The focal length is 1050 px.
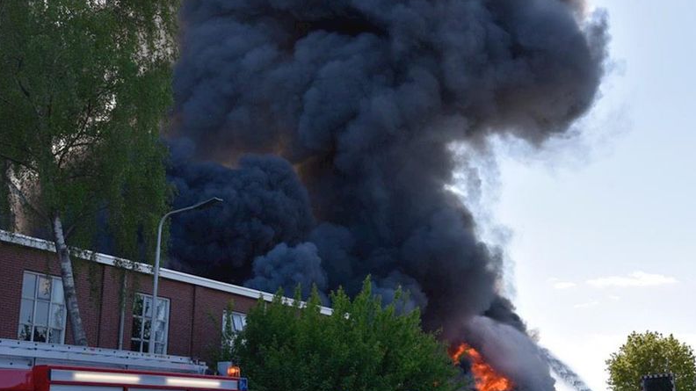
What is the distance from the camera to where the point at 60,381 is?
11.1m

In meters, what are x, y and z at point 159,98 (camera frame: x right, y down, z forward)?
(-4.21, -2.16, 23.49)

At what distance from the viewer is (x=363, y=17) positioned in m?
65.9

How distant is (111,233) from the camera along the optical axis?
925 inches

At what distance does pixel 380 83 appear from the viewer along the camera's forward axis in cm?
6117

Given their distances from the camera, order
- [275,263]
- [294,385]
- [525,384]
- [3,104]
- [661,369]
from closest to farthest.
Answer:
1. [3,104]
2. [294,385]
3. [275,263]
4. [525,384]
5. [661,369]

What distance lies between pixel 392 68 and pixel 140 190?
40553mm

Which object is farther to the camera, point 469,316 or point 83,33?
point 469,316

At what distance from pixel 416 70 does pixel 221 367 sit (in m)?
48.3

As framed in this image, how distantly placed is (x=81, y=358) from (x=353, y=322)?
16.6 m

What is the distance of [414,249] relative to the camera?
192ft

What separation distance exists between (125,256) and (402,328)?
8.49 meters

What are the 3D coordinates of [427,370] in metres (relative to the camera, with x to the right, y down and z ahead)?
(2.19, 4.82, 28.79)

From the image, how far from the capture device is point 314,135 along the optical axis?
202ft

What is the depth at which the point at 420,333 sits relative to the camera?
30.3 metres

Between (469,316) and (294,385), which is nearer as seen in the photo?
(294,385)

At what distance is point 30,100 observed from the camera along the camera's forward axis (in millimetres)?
21808

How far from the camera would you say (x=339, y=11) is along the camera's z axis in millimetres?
65840

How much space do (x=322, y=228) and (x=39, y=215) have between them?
3628 cm

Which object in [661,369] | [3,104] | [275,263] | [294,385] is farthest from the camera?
[661,369]

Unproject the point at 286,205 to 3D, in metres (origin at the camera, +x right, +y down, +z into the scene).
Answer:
(-3.22, 0.50, 54.62)

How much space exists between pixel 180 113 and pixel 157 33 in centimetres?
4260

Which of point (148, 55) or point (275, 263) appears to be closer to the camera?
point (148, 55)
